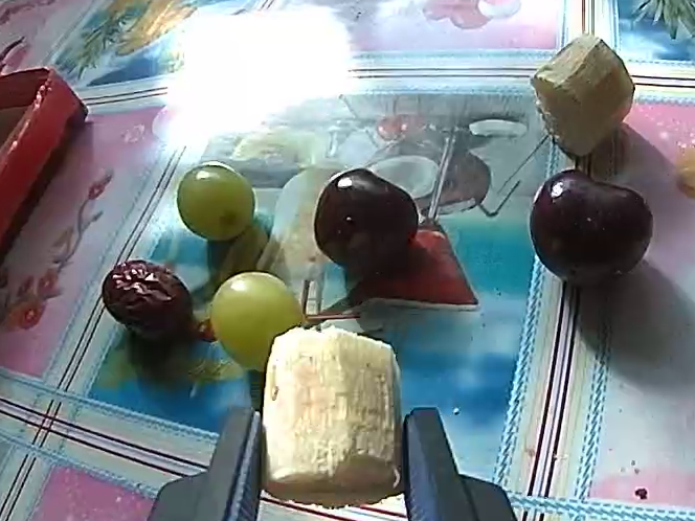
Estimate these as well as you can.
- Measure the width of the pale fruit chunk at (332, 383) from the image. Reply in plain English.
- Width-wise, the pale fruit chunk at (332, 383) comes in at 2.4cm.
